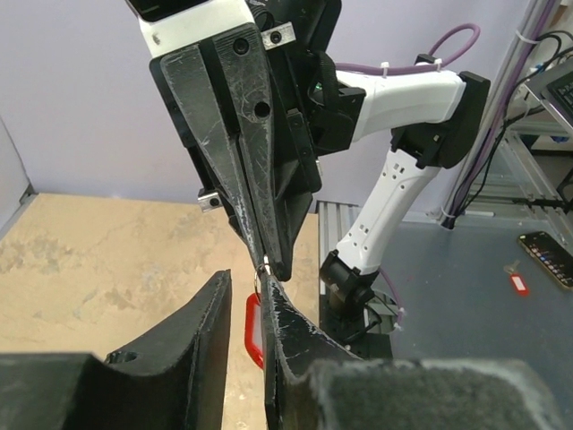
- pixel (87, 129) range from camera: 84.4 cm.
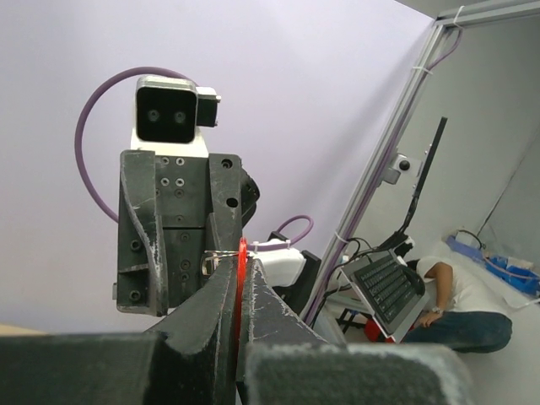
- pixel (308, 54) range from camera: 73.8 cm.
